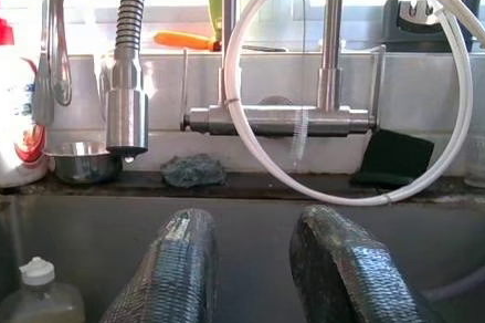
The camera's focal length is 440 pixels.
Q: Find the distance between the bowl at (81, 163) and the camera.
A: 44.7 cm
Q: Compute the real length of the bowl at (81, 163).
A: 7.1 cm
